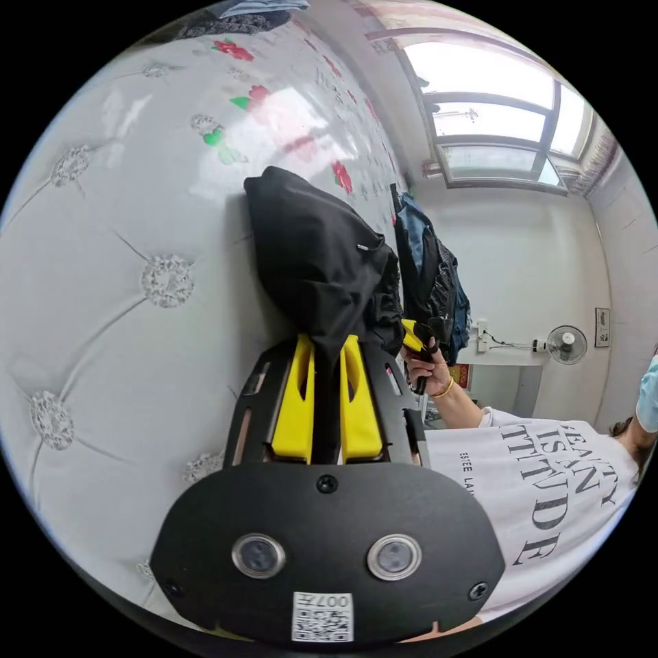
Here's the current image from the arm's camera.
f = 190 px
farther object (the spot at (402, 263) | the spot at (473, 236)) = the spot at (473, 236)
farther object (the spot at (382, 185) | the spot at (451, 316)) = the spot at (451, 316)
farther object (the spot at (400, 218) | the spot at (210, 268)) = the spot at (400, 218)
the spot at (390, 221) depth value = 69.8 centimeters
